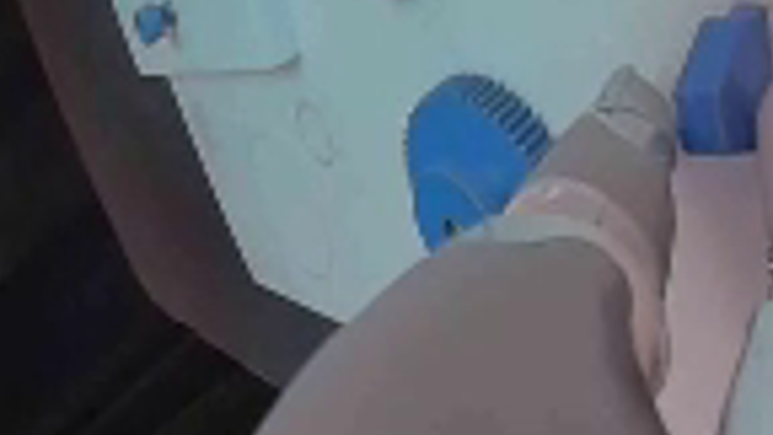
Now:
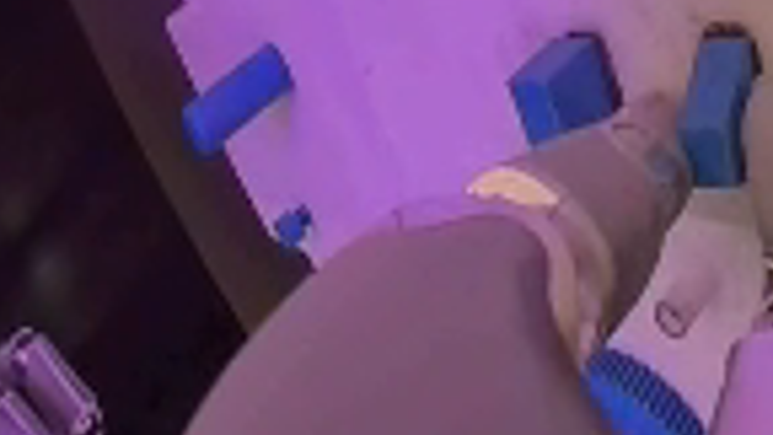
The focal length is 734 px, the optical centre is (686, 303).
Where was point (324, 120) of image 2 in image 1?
out of view
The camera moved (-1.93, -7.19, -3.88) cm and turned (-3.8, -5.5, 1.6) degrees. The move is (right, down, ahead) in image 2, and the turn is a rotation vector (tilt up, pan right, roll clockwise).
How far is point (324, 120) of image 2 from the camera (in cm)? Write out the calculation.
In image 1: out of view, so can't triangulate
Estimated depth ≈ 24.7 cm
